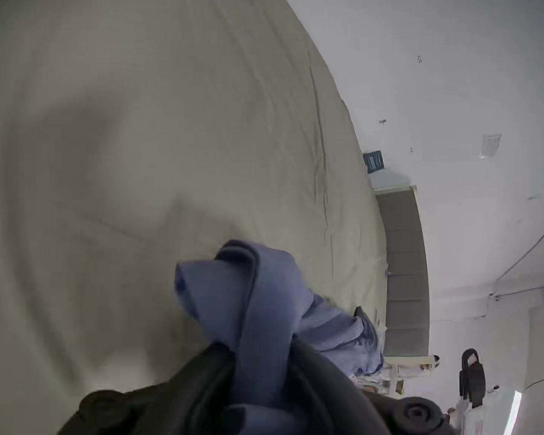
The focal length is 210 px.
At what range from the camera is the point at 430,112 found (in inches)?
35.11

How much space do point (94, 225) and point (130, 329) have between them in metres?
0.054

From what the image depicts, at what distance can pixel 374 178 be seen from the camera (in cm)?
144.3

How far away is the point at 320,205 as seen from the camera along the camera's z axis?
31.7 cm

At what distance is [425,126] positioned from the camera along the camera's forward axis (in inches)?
38.51

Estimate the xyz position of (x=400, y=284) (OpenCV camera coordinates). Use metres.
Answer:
(0.756, 0.376, 1.066)

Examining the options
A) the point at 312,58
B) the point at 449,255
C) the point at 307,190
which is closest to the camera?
the point at 307,190

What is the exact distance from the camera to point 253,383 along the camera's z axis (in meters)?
0.063

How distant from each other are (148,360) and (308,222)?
0.230 meters

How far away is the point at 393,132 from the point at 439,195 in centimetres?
79.2

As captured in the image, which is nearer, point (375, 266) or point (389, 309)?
point (375, 266)

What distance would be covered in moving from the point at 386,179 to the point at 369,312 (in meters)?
1.069

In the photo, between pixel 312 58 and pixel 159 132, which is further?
pixel 312 58

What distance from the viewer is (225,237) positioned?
0.148 metres

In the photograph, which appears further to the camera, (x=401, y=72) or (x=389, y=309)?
(x=389, y=309)

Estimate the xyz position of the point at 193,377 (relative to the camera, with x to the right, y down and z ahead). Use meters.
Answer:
(-0.027, 0.055, 0.057)

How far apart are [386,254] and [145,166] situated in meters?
1.359

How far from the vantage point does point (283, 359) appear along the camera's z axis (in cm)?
7.1

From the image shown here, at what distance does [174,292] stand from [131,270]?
2.8 centimetres

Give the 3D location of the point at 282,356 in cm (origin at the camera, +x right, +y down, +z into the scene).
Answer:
(0.5, 5.4, 7.2)

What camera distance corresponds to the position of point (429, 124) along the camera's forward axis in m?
0.956

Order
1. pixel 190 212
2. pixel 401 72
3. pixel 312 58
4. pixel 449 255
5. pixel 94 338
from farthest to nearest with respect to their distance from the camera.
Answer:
pixel 449 255
pixel 401 72
pixel 312 58
pixel 190 212
pixel 94 338

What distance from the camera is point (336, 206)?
15.69 inches
